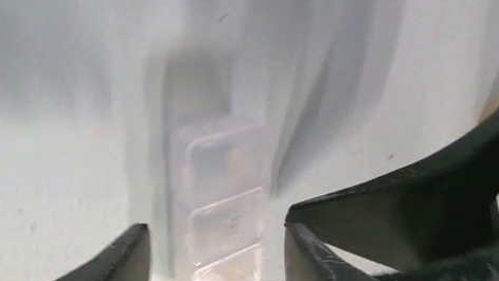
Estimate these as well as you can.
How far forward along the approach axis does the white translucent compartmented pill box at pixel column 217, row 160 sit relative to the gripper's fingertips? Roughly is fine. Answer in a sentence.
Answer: Measured along the approach axis, the fingertips are short of the white translucent compartmented pill box at pixel column 217, row 160 by 0.05 m.
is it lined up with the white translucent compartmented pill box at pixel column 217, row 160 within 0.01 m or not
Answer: Nope
